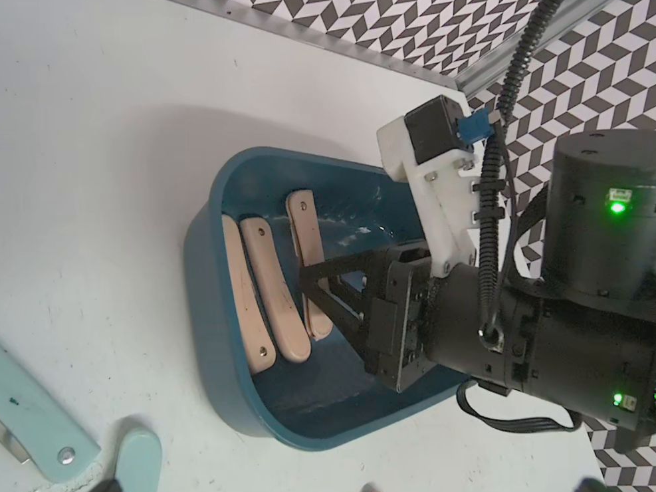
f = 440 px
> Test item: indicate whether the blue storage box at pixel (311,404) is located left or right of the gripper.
left
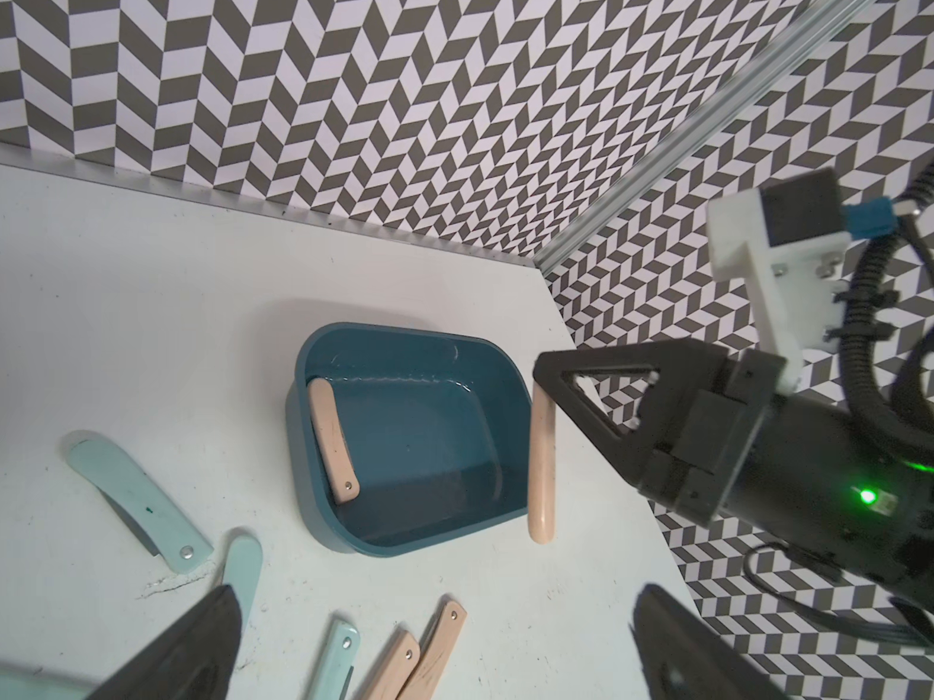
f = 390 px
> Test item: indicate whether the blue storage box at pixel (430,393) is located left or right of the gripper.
right
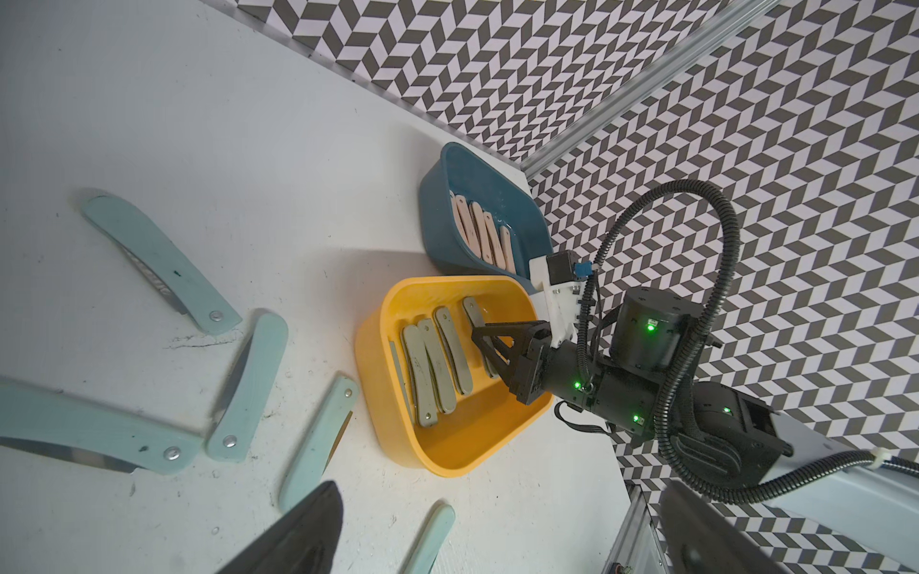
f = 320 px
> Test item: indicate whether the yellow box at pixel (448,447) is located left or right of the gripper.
left
